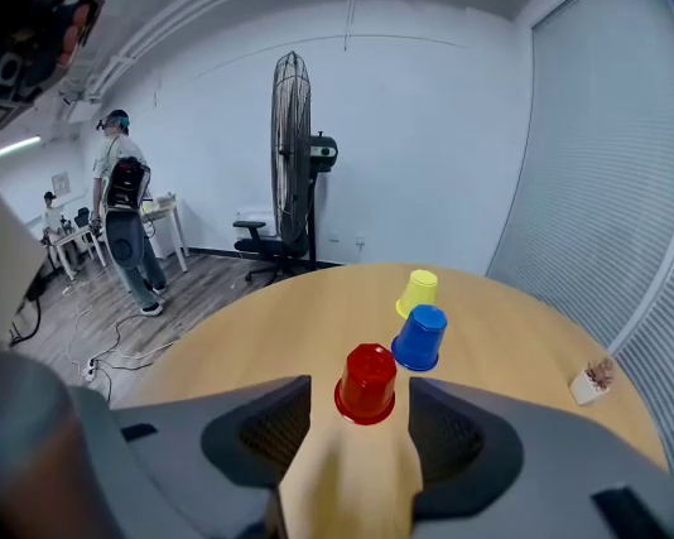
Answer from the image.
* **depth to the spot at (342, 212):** 1720 mm
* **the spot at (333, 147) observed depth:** 725 mm
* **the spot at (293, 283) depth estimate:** 421 mm
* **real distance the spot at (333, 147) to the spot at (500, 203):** 1315 mm
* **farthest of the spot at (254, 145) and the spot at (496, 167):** the spot at (254, 145)
